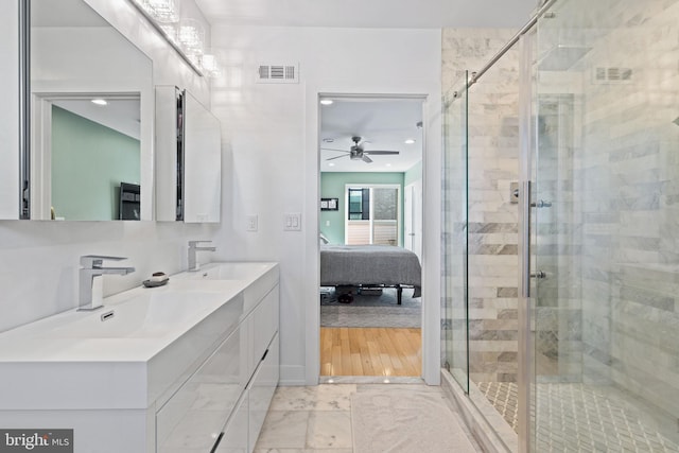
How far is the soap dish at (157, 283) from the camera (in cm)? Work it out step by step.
Endpoints: (142, 284), (168, 281)
Actual size ≈ 11.5 cm
Size in pixels = sqrt((168 - 142)^2 + (284 - 281)^2) = 26 px
Focal length ≈ 360 px
Distance = focal length * actual size / size in pixels = 360 * 11.5 / 26 = 159.2 cm
